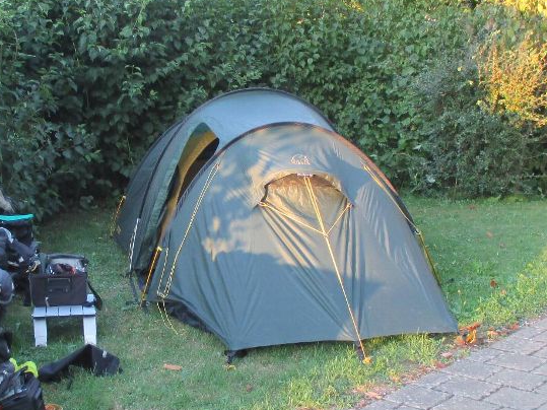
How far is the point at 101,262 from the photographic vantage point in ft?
29.1

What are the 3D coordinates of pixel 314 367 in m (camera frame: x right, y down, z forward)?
(0.27, 1.10, 5.78)

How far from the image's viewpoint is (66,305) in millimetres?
6270

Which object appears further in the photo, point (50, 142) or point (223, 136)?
point (50, 142)

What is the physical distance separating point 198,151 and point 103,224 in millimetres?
3334

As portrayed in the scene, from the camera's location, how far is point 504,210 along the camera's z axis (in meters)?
11.3

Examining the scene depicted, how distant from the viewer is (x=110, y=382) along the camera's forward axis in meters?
5.51

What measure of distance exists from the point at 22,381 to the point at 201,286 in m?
2.17

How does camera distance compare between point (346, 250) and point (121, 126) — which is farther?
point (121, 126)

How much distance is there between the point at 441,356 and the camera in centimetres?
613

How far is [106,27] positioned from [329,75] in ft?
12.1

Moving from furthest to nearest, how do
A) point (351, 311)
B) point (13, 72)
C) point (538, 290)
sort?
point (13, 72) > point (538, 290) > point (351, 311)

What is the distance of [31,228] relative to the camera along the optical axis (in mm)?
7571

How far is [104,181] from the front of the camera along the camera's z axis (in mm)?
11464

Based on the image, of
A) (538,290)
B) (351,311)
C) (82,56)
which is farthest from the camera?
(82,56)

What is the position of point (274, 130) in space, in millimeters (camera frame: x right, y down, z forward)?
(3, -594, 6810)

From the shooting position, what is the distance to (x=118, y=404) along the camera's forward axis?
5.16 metres

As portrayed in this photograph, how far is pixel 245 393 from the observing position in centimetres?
539

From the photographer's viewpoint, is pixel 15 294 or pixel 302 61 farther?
pixel 302 61

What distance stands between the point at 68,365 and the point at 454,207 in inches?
286

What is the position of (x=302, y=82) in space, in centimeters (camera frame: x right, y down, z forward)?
(43, -185, 1299)

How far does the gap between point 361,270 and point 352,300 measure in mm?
269

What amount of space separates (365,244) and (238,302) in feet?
3.54
